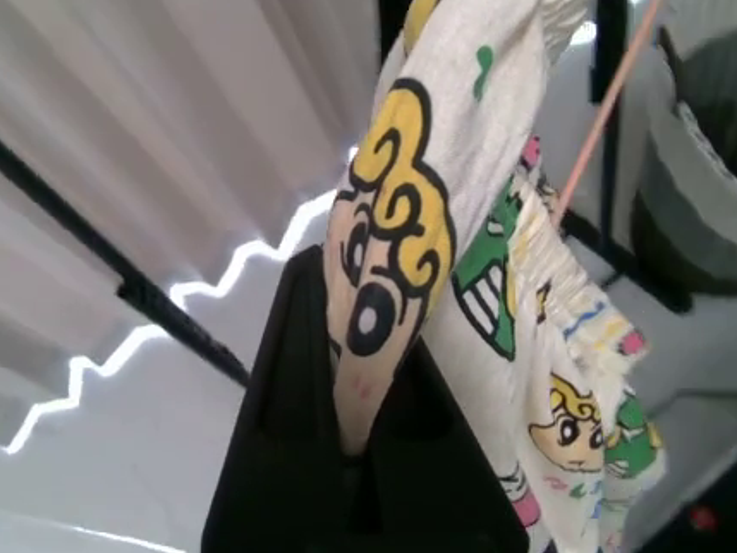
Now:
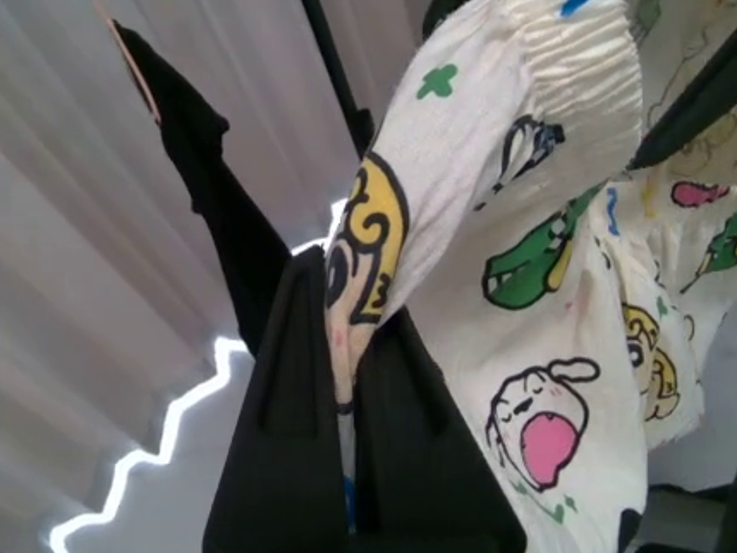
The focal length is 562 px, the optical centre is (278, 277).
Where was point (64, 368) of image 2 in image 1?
[211, 149]
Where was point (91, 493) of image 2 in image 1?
[214, 270]
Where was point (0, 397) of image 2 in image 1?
[152, 165]
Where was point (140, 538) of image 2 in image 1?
[251, 318]
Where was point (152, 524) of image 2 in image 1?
[264, 309]
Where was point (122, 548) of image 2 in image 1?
[235, 322]
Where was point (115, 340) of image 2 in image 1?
[261, 133]
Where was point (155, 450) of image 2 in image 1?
[277, 246]
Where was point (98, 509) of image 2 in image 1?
[218, 285]
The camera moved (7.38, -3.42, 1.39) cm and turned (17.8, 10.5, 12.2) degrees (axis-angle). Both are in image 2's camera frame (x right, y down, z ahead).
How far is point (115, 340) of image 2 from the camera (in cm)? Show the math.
In image 1: (261, 133)
Lens distortion: small
Without the rotation = (261, 133) rotated by (-17.8, -10.5, -12.2) degrees = (146, 326)
Shift in x = 146 - 115 = 31 px
Pixels from centre = 146 - 278 = -132 px
Depth = (focal length * move right - pixels from centre * move ahead) / shift = (562 * 7.38 - (-132) * 1.39) / 31 = (4147.56 - (-183.48)) / 31 = 4331.04 / 31 = 139.7 cm
